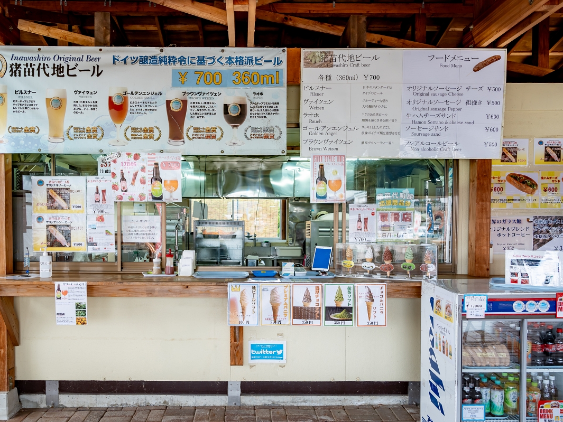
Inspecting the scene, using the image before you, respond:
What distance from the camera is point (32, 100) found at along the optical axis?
3.28m

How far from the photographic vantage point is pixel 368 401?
3533mm

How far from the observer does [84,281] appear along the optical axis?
309 centimetres

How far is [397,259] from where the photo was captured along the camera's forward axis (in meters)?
3.46

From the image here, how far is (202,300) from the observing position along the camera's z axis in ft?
11.5

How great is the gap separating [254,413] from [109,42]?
3702 mm

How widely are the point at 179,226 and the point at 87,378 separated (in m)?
1.72

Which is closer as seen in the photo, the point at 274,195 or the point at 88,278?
the point at 88,278

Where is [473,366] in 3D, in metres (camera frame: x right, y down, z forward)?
(1.42, 1.15, 2.69)

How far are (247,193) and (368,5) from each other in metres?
3.55

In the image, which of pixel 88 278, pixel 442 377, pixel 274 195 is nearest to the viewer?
pixel 442 377

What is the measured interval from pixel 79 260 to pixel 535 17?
14.9 feet

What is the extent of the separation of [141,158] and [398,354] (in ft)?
10.2

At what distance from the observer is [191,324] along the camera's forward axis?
350cm

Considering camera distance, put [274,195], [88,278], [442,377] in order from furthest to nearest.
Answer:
[274,195] → [88,278] → [442,377]

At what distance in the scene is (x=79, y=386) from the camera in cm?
348

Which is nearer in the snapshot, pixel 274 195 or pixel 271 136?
pixel 271 136

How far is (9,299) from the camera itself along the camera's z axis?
337 centimetres

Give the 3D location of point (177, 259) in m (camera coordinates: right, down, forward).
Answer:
(-1.10, 0.51, 3.84)

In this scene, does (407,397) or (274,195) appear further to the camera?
(274,195)

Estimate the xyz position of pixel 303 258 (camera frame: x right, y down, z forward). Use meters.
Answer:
(0.33, 0.70, 5.42)

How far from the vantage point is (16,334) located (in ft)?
11.2

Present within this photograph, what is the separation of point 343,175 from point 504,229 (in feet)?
5.55
